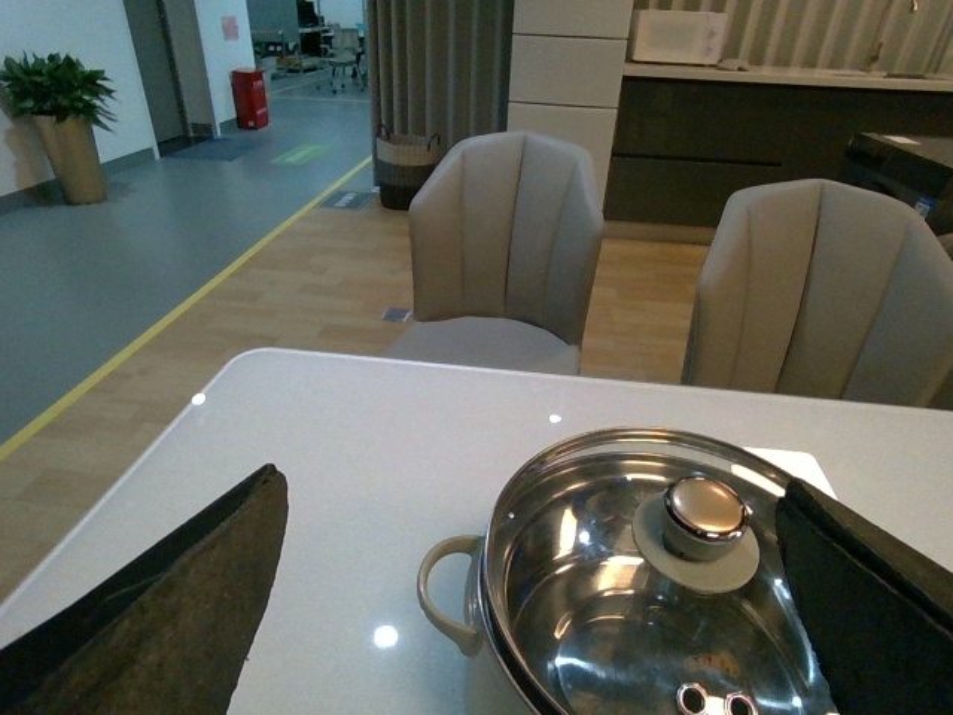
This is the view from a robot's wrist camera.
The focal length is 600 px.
need to line up on the knob at pixel (703,511), how much each way
=> right 11.6 centimetres and down 16.2 centimetres
By how much should the gripper move forward to bring its tips level with the knob at pixel (703,511)?
=> 16.4 centimetres
